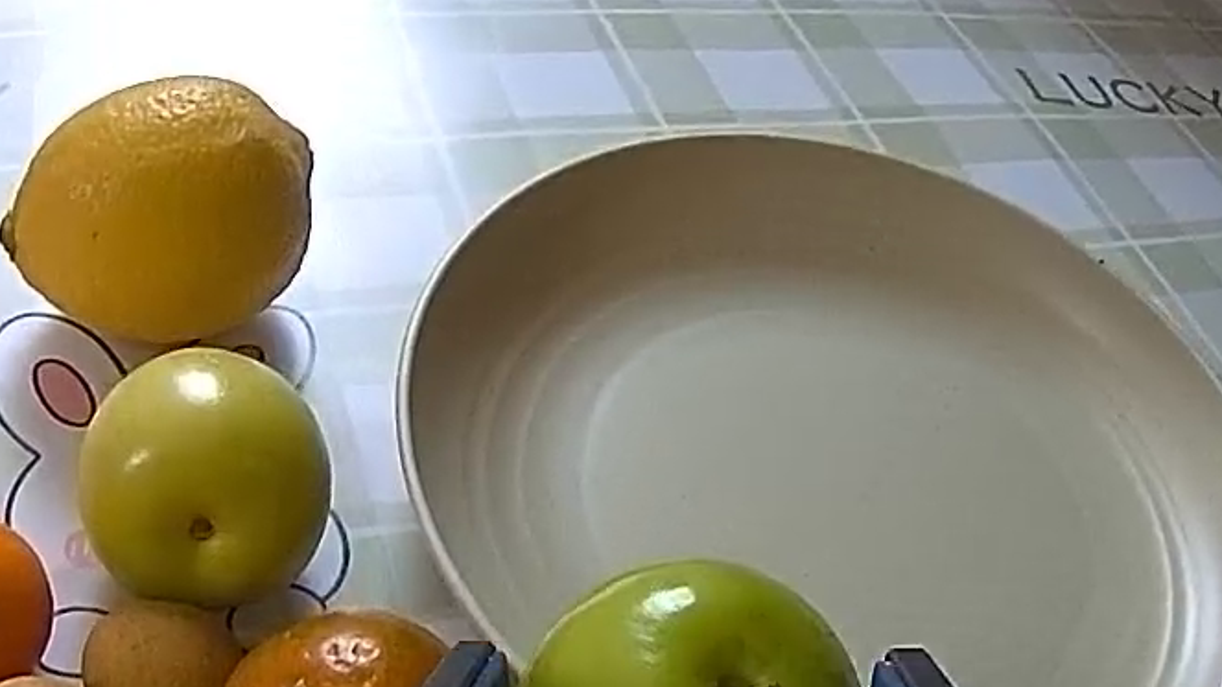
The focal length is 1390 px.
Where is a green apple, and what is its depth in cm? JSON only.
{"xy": [203, 468], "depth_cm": 21.6}
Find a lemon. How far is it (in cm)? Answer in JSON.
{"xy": [161, 210], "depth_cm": 24.9}
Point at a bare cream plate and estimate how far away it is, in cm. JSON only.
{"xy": [826, 367], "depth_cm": 31.9}
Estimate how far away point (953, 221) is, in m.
0.340
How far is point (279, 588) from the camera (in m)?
0.247
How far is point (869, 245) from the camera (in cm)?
34.1
